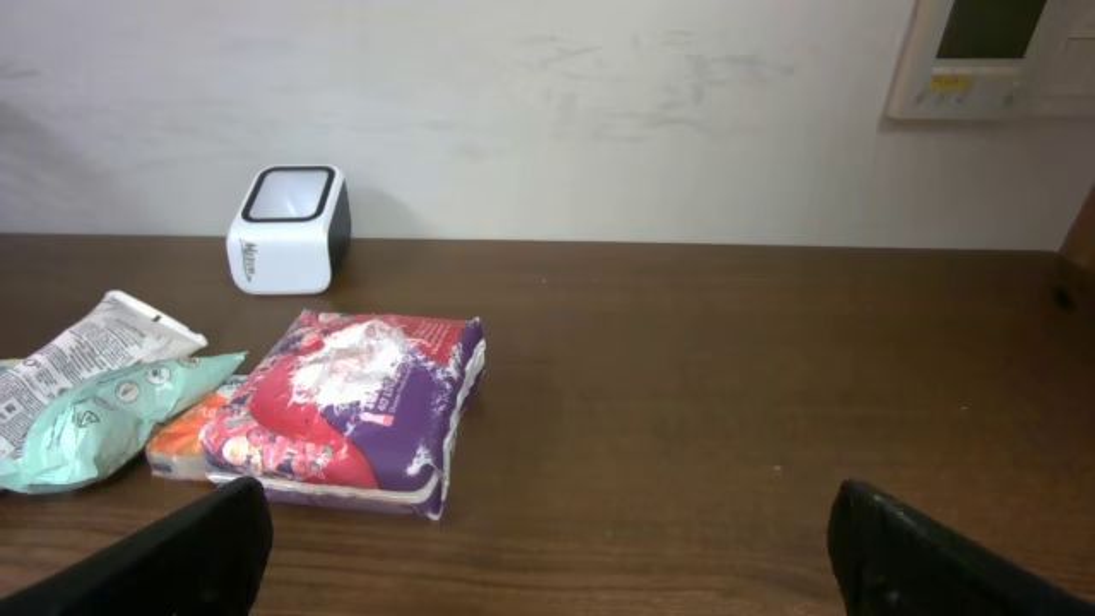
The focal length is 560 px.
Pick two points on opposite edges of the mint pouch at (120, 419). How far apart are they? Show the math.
Actual span: about 5.0 cm
Edges: (93, 377), (141, 450)
Span in pixels = sqrt((141 - 93)^2 + (450 - 377)^2) = 87 px
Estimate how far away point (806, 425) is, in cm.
36.4
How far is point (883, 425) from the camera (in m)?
0.36
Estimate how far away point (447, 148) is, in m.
0.58
